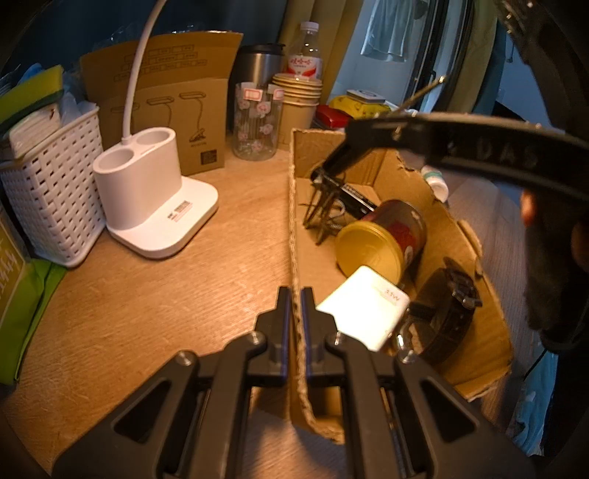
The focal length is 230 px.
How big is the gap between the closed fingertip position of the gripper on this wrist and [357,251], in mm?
58

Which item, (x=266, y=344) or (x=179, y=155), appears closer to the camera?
(x=266, y=344)

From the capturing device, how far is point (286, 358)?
0.246 feet

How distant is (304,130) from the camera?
0.768 feet

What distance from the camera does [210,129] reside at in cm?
23.1

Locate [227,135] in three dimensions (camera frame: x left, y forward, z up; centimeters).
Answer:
(10.7, 33.3, 17.0)

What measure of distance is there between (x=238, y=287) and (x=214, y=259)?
0.110ft

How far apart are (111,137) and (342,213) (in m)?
0.264

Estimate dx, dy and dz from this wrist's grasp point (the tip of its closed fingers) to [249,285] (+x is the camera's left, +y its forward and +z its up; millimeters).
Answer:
(32, 36, -1)

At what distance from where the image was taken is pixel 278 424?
0.100 metres

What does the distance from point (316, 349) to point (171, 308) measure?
0.377 ft

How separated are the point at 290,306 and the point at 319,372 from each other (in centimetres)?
4.6

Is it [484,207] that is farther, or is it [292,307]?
[484,207]

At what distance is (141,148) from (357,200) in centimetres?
21.5

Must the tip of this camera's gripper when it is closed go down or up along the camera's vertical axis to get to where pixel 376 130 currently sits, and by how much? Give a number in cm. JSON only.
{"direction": "up", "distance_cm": 8.9}

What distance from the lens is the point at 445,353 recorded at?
9.8 cm

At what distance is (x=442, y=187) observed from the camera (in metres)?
0.271

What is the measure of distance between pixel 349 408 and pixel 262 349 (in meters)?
0.038

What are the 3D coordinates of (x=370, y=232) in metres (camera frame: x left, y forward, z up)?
(-0.051, 0.141, 0.004)

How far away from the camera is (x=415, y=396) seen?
1.84 inches

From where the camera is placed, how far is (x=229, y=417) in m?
0.044

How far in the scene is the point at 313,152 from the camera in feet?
0.829

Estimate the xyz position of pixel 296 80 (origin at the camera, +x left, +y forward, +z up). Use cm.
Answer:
(-0.5, 25.2, 21.4)

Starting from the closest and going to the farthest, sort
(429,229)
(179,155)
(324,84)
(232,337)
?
1. (232,337)
2. (429,229)
3. (179,155)
4. (324,84)

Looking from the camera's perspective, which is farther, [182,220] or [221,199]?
[221,199]

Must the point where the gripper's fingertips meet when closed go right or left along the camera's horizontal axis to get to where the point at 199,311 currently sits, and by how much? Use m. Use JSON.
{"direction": "left", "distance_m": 0.065}

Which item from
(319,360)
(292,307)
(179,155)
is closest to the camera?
(319,360)
